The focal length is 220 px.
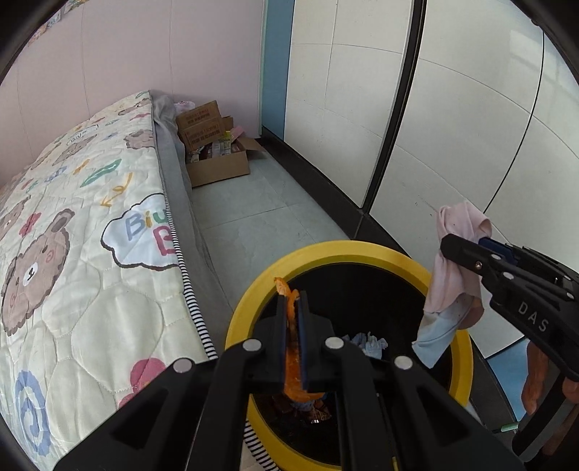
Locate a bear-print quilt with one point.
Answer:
(72, 232)

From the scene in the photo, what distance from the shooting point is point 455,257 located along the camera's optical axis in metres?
0.125

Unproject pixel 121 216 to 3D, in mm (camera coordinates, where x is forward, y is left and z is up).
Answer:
(234, 227, 40)

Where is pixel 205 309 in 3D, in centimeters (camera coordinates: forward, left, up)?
(20.4, 8.4, -6.2)

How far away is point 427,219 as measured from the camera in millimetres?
605

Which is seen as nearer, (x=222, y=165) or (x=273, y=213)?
(x=273, y=213)

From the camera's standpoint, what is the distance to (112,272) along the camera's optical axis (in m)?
0.180

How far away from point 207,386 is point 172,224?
0.758 feet

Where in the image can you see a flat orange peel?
(291, 348)

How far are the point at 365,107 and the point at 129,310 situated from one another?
853mm

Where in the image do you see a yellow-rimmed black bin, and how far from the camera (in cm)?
[326,252], 25.9 cm

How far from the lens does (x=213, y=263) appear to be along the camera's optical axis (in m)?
0.894

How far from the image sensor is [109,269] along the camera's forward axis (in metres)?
0.181

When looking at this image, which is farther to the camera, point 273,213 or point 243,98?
point 243,98

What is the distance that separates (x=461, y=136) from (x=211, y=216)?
1.090m

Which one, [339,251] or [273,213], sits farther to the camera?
[273,213]

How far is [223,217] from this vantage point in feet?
3.525

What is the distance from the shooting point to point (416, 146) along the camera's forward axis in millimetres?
546

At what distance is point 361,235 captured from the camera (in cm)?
93.9

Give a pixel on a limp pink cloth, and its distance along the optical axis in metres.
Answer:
(452, 275), 0.128 metres

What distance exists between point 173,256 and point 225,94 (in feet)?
4.893

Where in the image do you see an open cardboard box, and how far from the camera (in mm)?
(217, 159), 1206 mm
